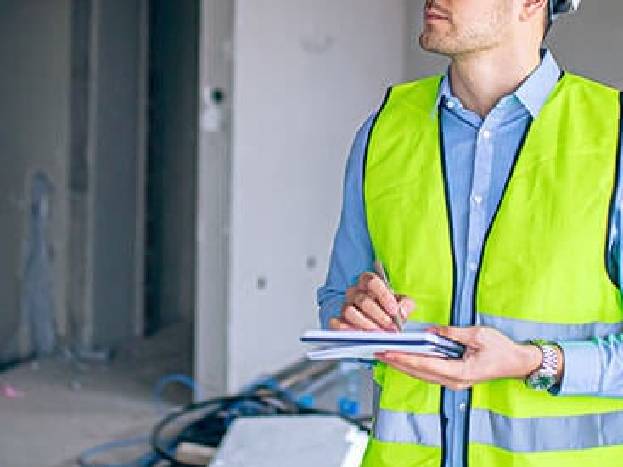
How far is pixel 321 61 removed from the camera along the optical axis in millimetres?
6428

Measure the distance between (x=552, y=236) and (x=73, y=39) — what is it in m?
5.16

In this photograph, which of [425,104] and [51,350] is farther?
[51,350]

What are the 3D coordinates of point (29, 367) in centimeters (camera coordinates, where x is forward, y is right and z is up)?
(643, -133, -63)

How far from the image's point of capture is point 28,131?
269 inches

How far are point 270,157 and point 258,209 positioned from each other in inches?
9.7

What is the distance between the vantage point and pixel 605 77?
731 cm

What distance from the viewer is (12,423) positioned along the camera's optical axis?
5.46 meters

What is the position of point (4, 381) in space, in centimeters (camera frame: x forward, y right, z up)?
(613, -138, -66)

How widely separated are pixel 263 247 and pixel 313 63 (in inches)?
37.7

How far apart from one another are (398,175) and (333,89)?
4.58 metres

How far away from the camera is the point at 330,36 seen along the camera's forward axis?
21.3ft

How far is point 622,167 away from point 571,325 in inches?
9.2

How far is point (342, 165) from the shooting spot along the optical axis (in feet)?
22.3

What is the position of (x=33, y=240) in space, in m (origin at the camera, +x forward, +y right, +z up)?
(6.86, -1.41, -0.03)

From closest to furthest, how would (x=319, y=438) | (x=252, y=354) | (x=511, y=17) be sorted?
(x=511, y=17)
(x=319, y=438)
(x=252, y=354)

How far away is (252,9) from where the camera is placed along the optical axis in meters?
5.66

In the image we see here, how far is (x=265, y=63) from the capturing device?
5827 millimetres

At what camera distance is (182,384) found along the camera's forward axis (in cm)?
611

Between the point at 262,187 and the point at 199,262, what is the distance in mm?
440

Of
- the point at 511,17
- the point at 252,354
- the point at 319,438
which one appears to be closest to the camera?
the point at 511,17

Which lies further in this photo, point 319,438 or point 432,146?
point 319,438

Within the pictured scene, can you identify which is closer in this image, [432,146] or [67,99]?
[432,146]
